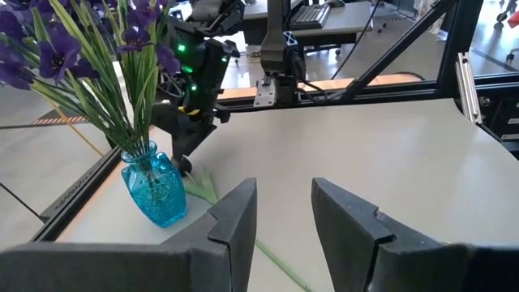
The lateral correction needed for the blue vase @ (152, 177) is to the left.
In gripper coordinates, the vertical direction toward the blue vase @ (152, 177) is down.
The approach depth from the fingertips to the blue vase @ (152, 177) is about 9 in.
